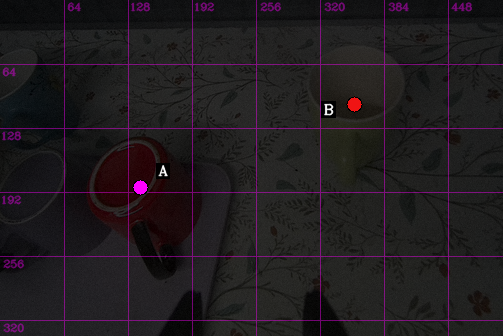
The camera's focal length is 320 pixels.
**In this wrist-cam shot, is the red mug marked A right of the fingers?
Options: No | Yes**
No

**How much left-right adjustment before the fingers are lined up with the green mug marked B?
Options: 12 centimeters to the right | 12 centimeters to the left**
12 centimeters to the right

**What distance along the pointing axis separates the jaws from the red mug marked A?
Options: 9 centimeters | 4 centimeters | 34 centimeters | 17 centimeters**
17 centimeters

